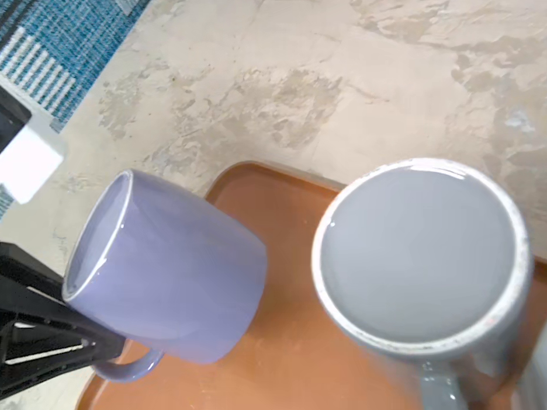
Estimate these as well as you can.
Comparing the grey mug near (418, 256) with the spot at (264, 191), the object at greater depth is the spot at (264, 191).
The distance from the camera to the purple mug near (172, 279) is 19.4 centimetres.
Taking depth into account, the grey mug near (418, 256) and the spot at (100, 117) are 51.5 centimetres apart.
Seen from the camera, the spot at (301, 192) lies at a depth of 33.0 centimetres.
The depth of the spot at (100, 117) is 54.9 centimetres.
